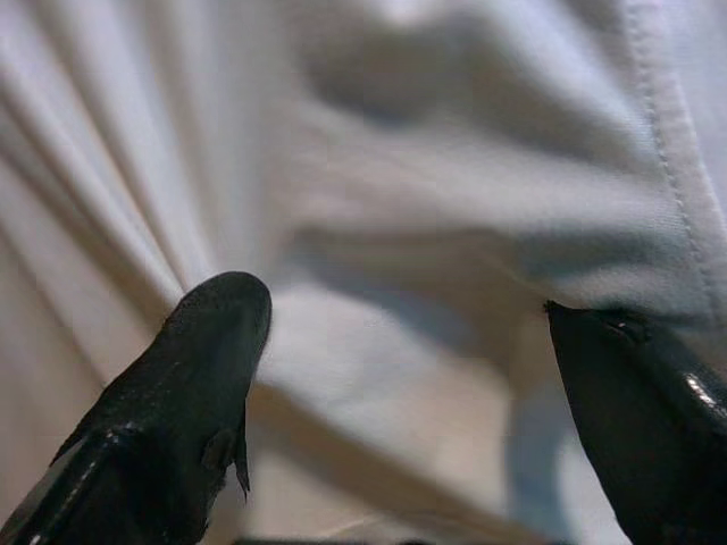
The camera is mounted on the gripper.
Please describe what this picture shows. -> The picture shows a close view of pale, creased fabric with a stitched seam, with two dark gripper fingers reaching in from the lower corners.
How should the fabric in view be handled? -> It should be pinched gently at a raised fold and lifted slowly so that it does not snag or tear.
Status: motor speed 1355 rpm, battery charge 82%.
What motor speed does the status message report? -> 1355 rpm
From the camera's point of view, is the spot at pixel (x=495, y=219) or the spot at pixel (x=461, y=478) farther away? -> the spot at pixel (x=461, y=478)
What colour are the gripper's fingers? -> The gripper's fingers are black.
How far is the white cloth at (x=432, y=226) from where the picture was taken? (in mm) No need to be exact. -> approximately 86 millimeters
